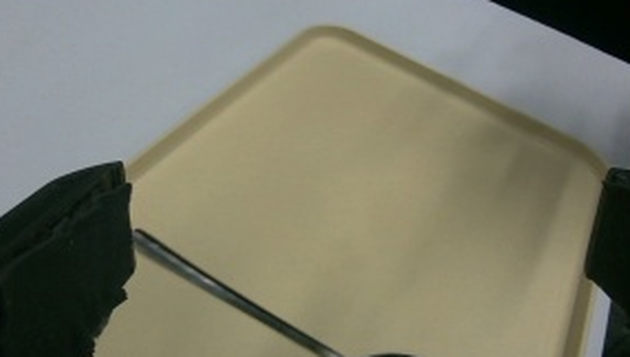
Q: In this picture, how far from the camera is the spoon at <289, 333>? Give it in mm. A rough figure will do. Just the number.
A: 240
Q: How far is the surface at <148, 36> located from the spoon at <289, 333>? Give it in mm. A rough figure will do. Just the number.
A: 265
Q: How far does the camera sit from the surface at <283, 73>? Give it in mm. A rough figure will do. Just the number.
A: 375
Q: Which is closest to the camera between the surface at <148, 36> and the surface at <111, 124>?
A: surface at <111, 124>
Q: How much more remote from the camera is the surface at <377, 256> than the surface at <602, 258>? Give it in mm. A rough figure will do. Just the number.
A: 197
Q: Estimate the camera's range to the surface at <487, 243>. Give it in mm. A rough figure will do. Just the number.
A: 301
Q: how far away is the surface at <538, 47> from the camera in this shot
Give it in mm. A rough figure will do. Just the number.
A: 478
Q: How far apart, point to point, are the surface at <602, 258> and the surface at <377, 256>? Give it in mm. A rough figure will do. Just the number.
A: 200
